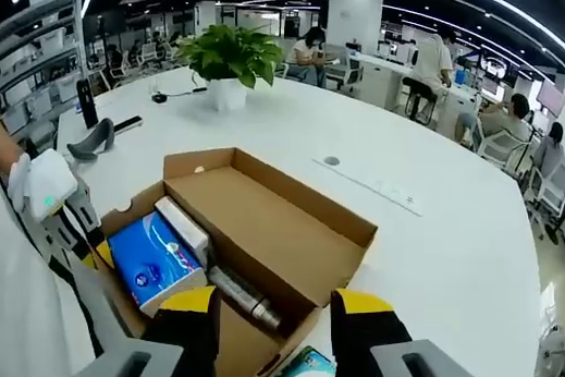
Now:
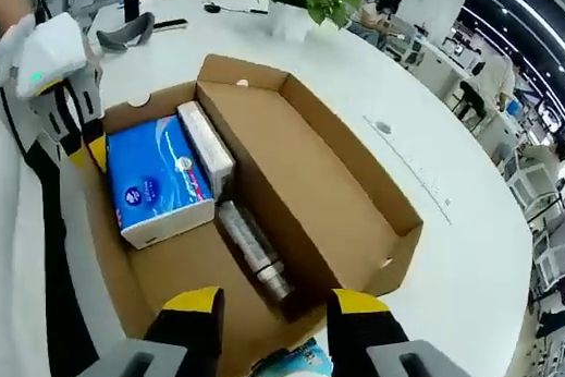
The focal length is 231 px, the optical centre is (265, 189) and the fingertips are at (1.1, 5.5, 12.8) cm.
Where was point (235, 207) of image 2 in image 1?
[220, 269]
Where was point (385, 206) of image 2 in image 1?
[342, 227]
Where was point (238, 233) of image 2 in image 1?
[228, 287]
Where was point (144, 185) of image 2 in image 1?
[147, 270]
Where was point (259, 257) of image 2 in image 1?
[249, 300]
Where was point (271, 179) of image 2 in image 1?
[237, 240]
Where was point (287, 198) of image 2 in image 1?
[251, 250]
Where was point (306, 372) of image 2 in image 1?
[308, 372]
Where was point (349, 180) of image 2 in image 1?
[305, 219]
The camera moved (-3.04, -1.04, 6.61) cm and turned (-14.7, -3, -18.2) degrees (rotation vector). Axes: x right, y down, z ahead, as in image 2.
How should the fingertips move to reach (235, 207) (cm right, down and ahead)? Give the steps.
Same point in image 1: (220, 269)
Lens distortion: too large to triangulate
Estimated depth ≈ 23.8 cm
Right of the camera = (x - centre x) * depth / focal length = (235 - 265) * 23.8 / 231 = -3.1 cm
Down from the camera = (y - centre y) * depth / focal length = (207 - 189) * 23.8 / 231 = 1.9 cm
Offset = (right, down, depth) - fingertips = (-3.1, 1.9, 23.8) - (1.1, 5.5, 12.8) = (-4.2, -3.6, 11.0) cm
If I closed now, would that point be between the fingertips? no
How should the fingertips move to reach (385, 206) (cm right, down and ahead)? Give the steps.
Same point in image 1: (342, 227)
Lens distortion: too large to triangulate
Estimated depth ≈ 26.1 cm
Right of the camera ≈ 15.1 cm
Down from the camera ≈ 2.2 cm
Offset = (right, down, depth) - fingertips = (15.1, 2.2, 26.1) - (1.1, 5.5, 12.8) = (14.0, -3.3, 13.3) cm
If I closed now, would that point be between the fingertips? no
